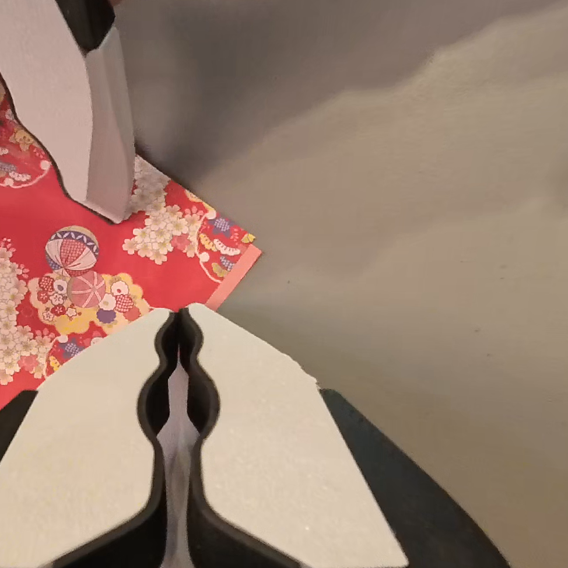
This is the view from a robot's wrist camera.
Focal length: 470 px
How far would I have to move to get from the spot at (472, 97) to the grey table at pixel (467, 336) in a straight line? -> Best guess: 6.4 centimeters.
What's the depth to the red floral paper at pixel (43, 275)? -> About 14.0 centimeters.
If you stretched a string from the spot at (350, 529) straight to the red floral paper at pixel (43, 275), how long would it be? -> approx 12.0 centimeters
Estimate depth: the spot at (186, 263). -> Close to 14.6 centimeters.
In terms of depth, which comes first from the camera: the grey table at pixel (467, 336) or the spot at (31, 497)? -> Closer: the spot at (31, 497)
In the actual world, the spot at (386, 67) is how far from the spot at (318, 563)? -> Approximately 13.6 centimeters.
